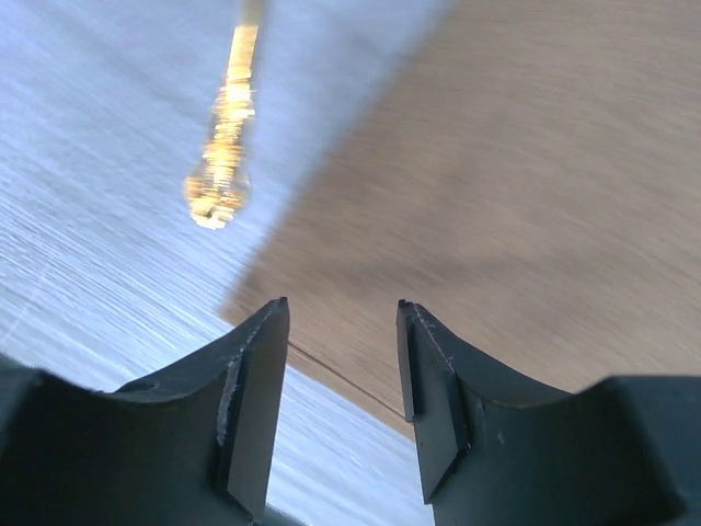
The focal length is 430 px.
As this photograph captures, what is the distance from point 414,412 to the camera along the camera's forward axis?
0.413 feet

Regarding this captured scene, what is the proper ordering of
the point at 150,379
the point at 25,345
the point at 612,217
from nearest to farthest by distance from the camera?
1. the point at 150,379
2. the point at 612,217
3. the point at 25,345

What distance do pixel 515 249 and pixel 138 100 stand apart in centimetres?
18.4

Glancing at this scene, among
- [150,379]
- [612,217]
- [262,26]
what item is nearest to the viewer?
[150,379]

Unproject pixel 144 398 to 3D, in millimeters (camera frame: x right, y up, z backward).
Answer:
(-30, -20, -62)

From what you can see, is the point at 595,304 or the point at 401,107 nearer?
the point at 401,107

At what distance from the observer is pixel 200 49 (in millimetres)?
181

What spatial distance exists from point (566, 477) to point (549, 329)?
0.615 ft

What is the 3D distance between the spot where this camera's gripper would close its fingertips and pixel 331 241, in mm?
62

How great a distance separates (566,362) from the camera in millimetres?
221

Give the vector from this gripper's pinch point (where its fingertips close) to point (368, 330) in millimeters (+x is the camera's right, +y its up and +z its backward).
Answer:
(11, -16, -69)

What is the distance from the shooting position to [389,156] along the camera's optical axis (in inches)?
7.57

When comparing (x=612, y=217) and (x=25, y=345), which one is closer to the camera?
(x=612, y=217)

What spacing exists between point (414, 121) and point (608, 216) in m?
0.101

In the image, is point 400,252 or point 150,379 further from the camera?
point 400,252

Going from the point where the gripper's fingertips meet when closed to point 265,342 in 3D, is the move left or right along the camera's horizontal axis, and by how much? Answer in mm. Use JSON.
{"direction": "left", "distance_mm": 19}

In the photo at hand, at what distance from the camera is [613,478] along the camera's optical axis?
1.47 inches

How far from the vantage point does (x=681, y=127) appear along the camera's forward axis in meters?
0.186

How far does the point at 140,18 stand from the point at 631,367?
0.937 feet

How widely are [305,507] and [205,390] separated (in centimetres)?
22.1

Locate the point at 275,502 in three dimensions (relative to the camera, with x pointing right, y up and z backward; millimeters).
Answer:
(-46, -142, -252)

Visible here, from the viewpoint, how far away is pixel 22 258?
209 millimetres

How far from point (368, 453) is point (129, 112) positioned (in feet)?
0.693

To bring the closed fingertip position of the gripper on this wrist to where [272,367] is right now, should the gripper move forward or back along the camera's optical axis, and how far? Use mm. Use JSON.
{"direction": "back", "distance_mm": 30}

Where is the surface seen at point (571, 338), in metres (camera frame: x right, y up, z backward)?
(0.112, -0.039, -0.217)

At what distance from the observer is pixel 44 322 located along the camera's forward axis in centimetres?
21.9

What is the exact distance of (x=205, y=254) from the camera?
0.208 metres
